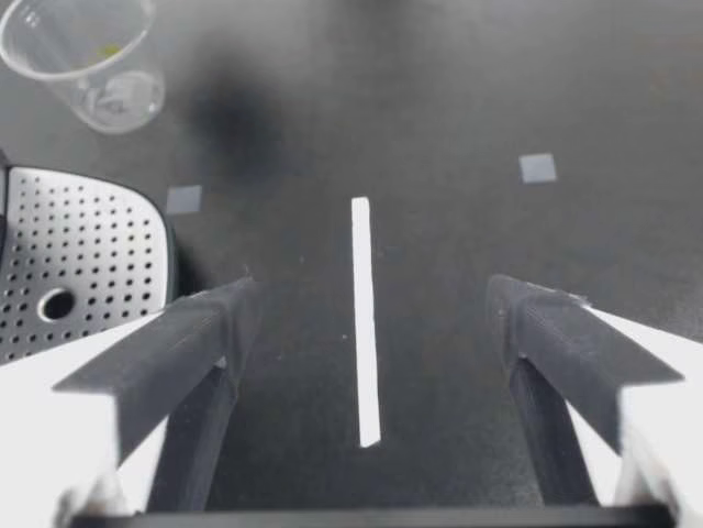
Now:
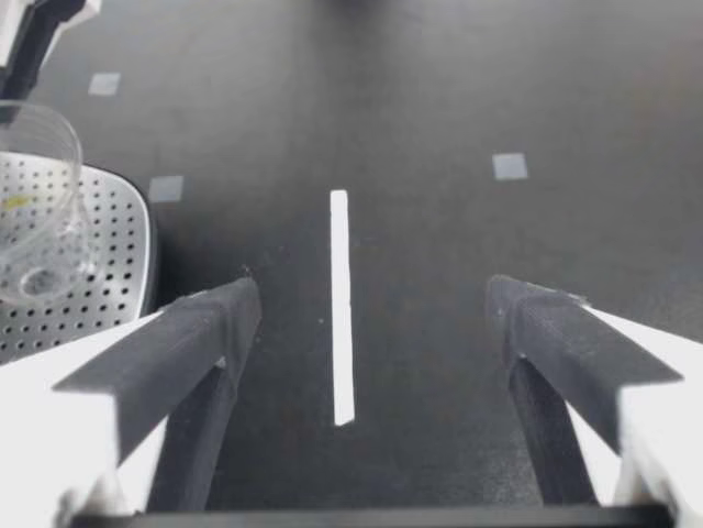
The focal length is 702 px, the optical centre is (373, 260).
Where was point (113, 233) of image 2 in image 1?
[131, 252]
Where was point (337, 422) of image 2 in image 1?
[363, 444]
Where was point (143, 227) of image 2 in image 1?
[160, 243]
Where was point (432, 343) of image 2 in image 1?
[459, 359]
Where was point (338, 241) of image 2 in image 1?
[361, 252]
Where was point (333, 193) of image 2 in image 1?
[354, 200]
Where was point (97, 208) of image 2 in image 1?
[113, 225]
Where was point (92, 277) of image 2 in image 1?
[111, 299]
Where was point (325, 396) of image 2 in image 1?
[350, 416]
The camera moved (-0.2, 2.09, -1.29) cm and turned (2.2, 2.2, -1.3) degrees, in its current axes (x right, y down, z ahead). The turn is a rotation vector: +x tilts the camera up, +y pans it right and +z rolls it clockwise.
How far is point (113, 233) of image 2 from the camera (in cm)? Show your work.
In image 1: (131, 252)
Lens distortion: small
Corrected for the turn = (131, 252) rotated by (-2.2, -2.2, 1.3) degrees = (100, 273)
Shift in y = 273 − 233 = 40 px
Pixels from centre = 273 − 260 = 13 px
Depth = (focal length × move down − pixels from centre × move ahead) ÷ shift = (702 × 2.09 − 13 × (-1.29)) ÷ 40 = (1467.18 − (-16.77)) ÷ 40 = 1483.95 ÷ 40 = 37.1 cm
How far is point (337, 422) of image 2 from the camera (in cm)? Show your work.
In image 1: (363, 444)
Lens distortion: small
Corrected for the turn = (363, 444) rotated by (-2.2, -2.2, 1.3) degrees = (331, 473)
Shift in y = 473 − 422 = 51 px
Pixels from centre = 473 − 260 = 213 px
Depth = (focal length × move down − pixels from centre × move ahead) ÷ shift = (702 × 2.09 − 213 × (-1.29)) ÷ 51 = (1467.18 − (-274.77)) ÷ 51 = 1741.95 ÷ 51 = 34.2 cm
